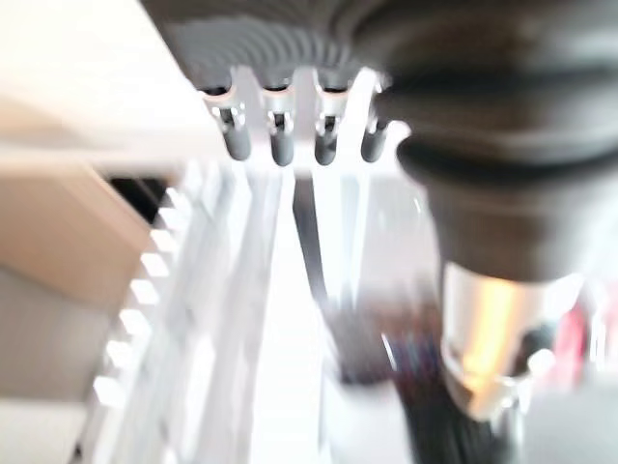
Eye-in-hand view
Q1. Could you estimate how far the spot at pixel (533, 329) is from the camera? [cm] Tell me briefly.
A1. Approximately 8.3 cm.

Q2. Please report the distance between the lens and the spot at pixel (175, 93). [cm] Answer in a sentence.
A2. It's 20.9 cm away.

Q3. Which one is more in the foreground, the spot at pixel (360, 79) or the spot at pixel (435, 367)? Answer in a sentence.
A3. The spot at pixel (360, 79) is closest.

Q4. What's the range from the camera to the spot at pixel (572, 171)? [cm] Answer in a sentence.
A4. It's roughly 5.1 cm from the lens.

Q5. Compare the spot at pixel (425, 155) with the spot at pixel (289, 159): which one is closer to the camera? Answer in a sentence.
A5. The closer one is the spot at pixel (425, 155).

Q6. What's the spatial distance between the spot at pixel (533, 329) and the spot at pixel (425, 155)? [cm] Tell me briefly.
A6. Close to 5.8 cm.

